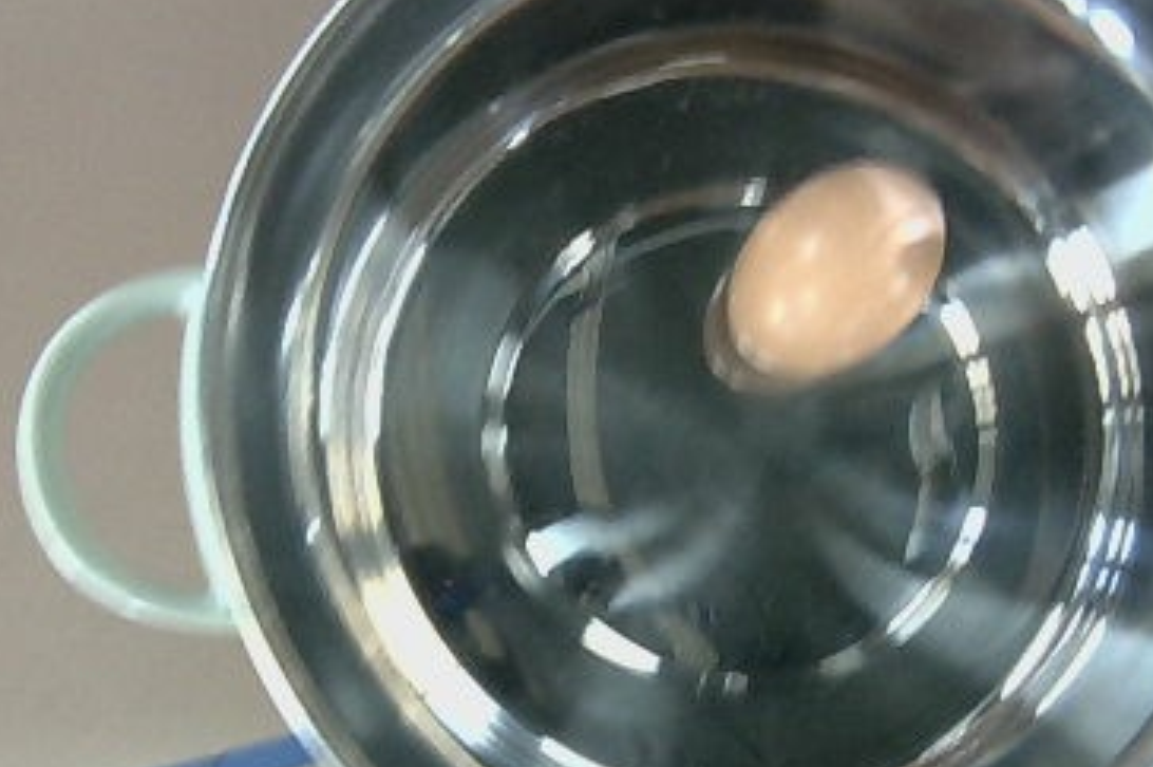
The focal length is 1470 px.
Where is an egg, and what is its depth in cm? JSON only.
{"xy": [840, 261], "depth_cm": 32.2}
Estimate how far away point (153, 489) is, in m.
0.408
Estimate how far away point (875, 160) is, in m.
0.368
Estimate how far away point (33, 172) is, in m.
0.402
